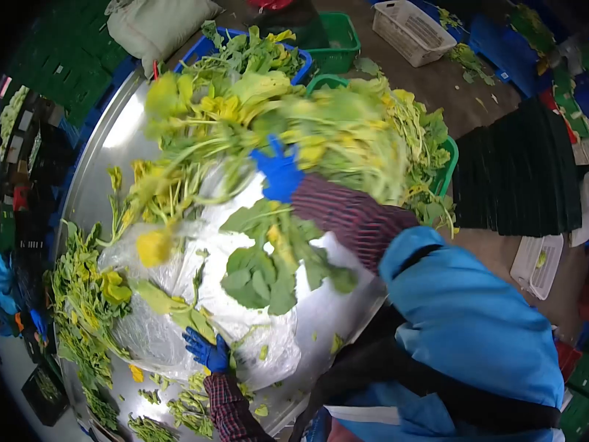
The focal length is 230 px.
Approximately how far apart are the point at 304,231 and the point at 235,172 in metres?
0.200

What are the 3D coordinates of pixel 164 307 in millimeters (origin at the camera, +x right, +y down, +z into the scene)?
(-355, 224, 503)

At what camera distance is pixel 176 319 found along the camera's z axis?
511 mm

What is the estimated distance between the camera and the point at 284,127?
1.489ft

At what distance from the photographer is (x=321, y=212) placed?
1.255ft

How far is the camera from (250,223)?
486mm

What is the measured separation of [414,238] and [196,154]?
474 mm

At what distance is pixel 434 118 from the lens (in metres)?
0.606

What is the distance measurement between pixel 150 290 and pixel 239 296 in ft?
0.844

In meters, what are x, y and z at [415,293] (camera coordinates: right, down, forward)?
(0.127, 0.077, 0.208)

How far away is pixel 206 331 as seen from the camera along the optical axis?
51.4 cm

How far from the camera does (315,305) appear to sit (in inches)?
19.98

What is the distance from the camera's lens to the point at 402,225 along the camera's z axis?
295mm

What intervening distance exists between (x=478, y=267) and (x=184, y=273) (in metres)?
0.597

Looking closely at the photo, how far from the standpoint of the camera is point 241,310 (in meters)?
0.509

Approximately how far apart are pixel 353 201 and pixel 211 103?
1.270 feet

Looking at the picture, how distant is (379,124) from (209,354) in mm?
693

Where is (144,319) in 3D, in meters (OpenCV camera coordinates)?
(-0.459, 0.287, 0.524)
